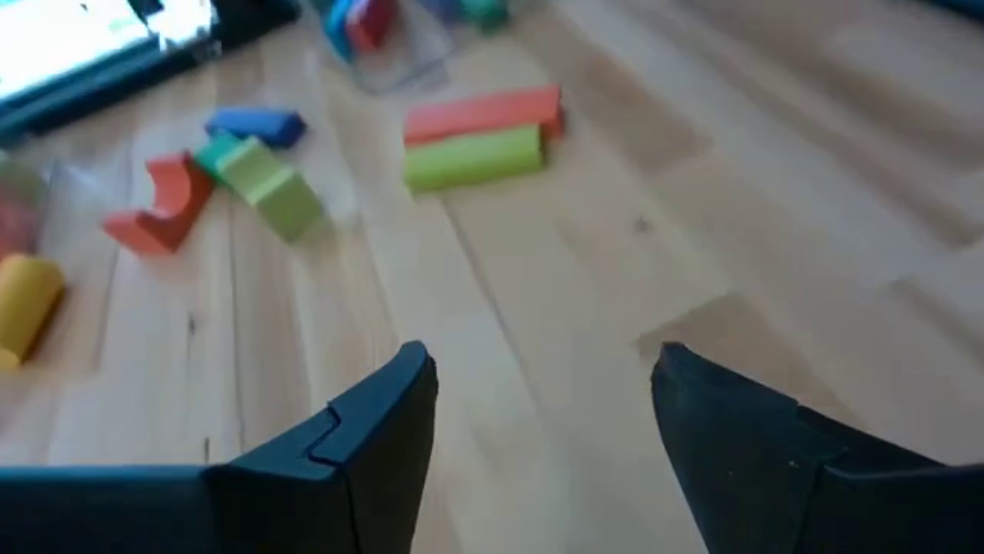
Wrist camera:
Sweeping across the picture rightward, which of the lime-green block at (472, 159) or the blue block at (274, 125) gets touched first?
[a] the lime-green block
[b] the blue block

[b]

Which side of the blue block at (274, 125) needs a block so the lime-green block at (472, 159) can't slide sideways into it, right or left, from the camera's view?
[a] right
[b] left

[a]

